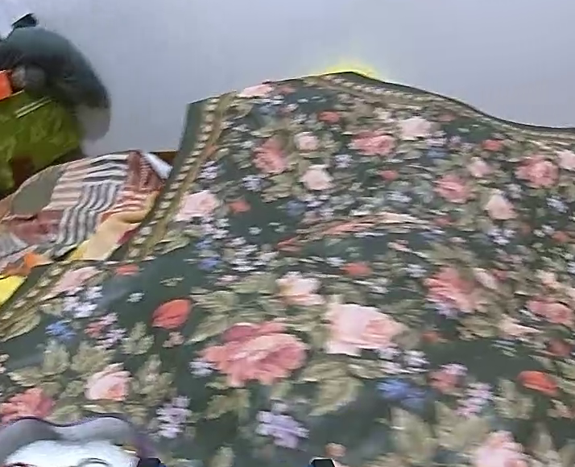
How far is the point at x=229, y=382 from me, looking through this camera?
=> Around 11.3 inches.
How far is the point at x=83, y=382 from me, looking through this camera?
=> Around 12.5 inches.
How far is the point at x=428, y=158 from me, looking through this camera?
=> Around 27.9 inches.
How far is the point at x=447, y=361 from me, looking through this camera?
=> Around 11.6 inches.
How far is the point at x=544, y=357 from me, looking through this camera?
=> Around 12.2 inches.
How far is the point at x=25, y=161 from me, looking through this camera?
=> Around 47.3 inches.
